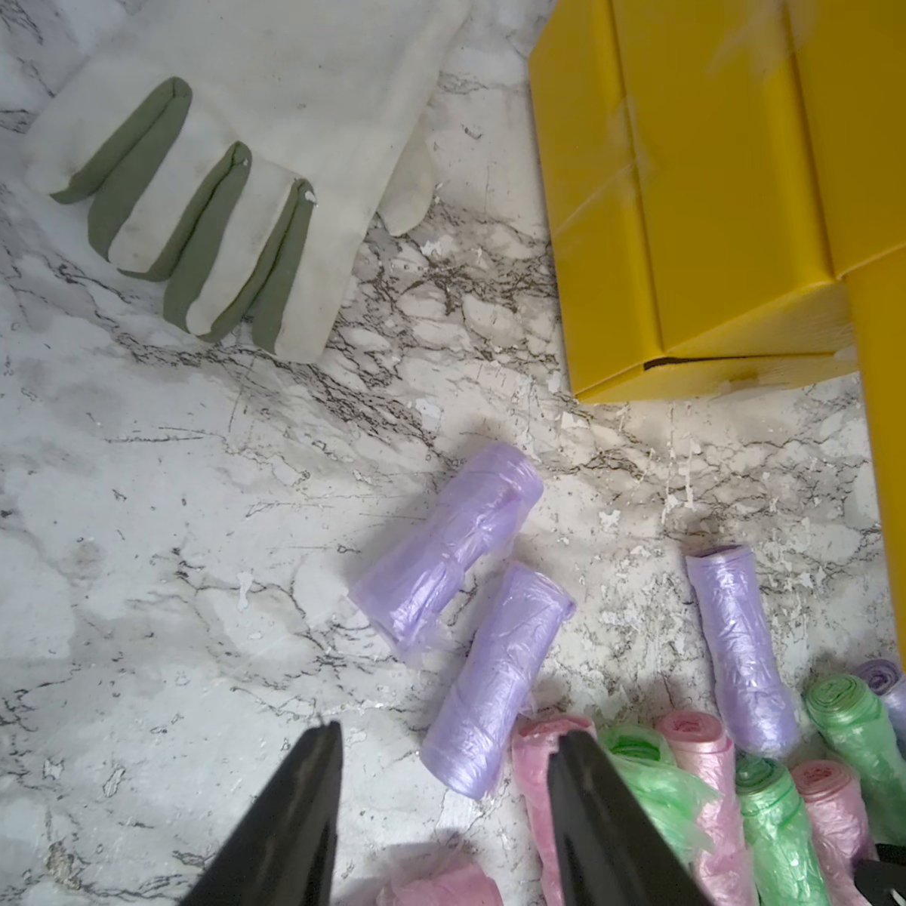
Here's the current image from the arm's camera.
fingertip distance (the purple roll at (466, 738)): 14.5 cm
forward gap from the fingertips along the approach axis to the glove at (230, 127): 22.5 cm
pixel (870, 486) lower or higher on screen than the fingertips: Higher
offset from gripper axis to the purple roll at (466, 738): 1.1 cm right and 11.5 cm down
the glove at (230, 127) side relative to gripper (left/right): Left
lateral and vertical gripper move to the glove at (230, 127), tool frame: 10.2 cm left and 11.3 cm up
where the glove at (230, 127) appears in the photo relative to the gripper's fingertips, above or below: Above
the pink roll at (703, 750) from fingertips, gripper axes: 13.5 cm right, 15.4 cm down and 10.9 cm forward
